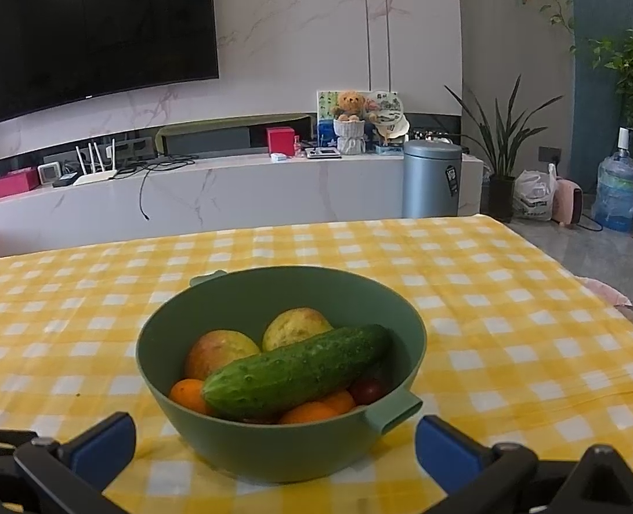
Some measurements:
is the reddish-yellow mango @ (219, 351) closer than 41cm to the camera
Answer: Yes.
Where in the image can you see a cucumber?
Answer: (297, 371)
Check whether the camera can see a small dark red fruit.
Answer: Yes.
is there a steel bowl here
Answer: No.
